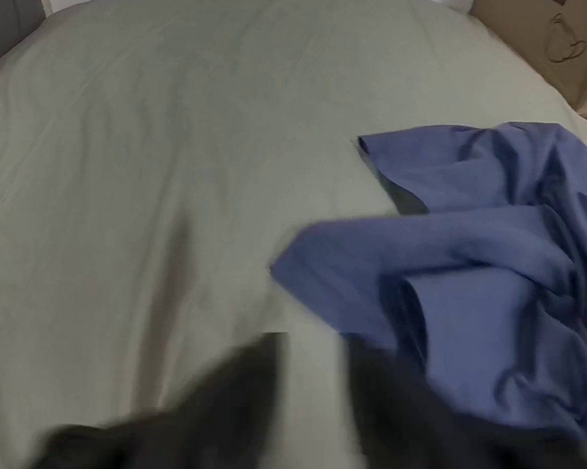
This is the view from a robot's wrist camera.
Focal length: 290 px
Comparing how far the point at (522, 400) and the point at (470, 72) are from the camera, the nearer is the point at (522, 400).
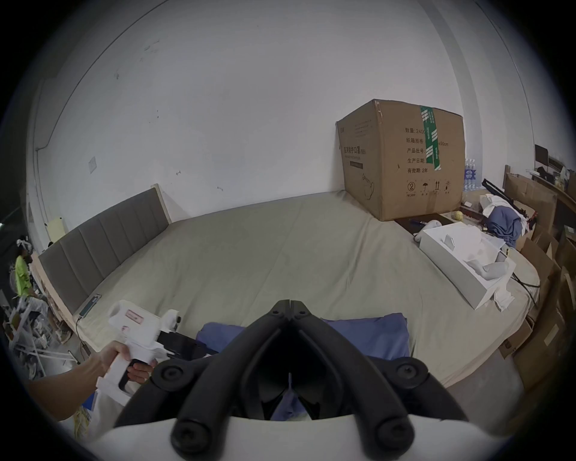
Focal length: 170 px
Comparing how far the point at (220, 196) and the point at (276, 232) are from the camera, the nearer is the point at (276, 232).
